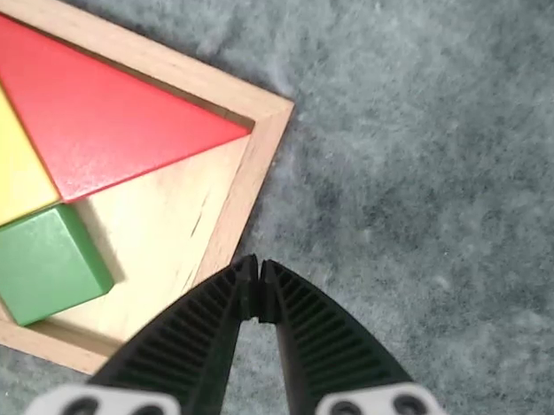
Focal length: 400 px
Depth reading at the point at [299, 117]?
5.7 inches
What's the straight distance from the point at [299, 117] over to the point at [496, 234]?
3.5 inches
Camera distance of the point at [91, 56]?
5.4 inches
